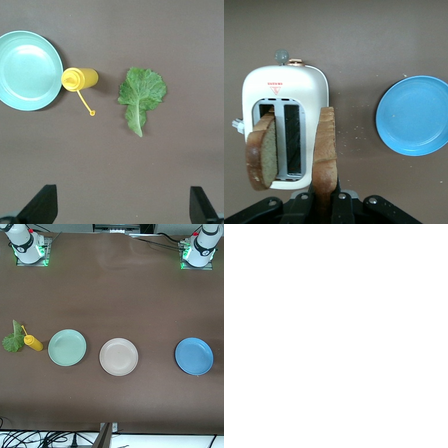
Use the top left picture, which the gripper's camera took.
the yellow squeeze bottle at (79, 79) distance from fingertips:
320 mm
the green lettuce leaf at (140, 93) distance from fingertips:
422 mm
